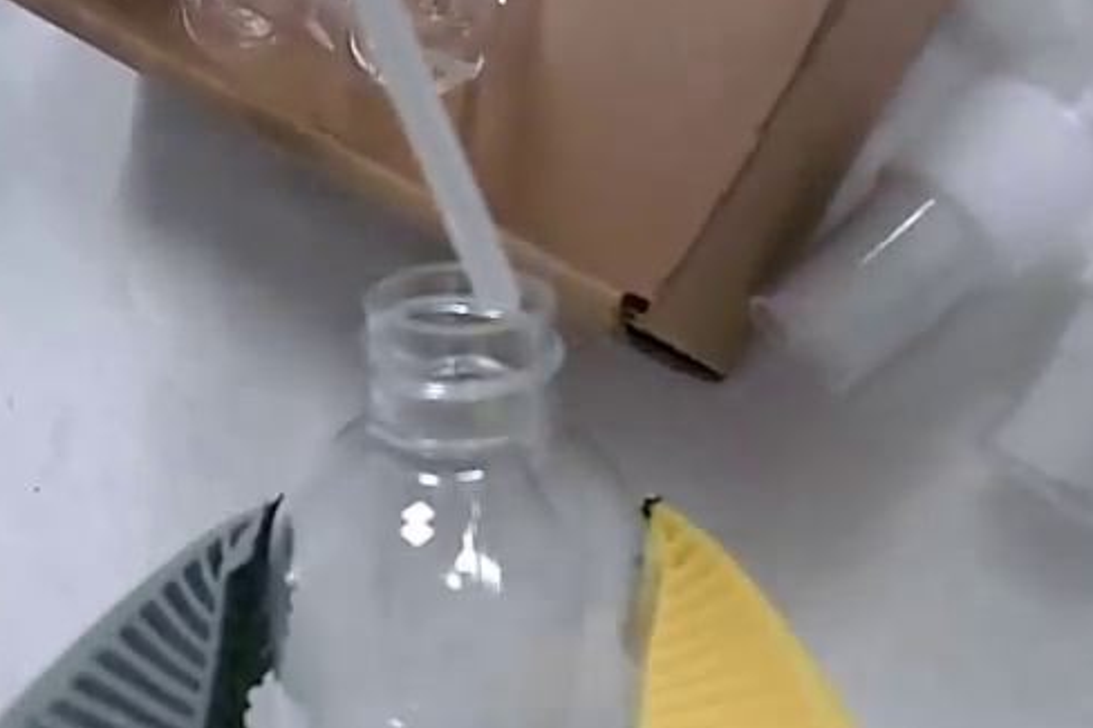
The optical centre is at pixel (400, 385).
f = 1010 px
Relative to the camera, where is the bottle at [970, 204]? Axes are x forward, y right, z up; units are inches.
(5.4, 3.0, 1.0)
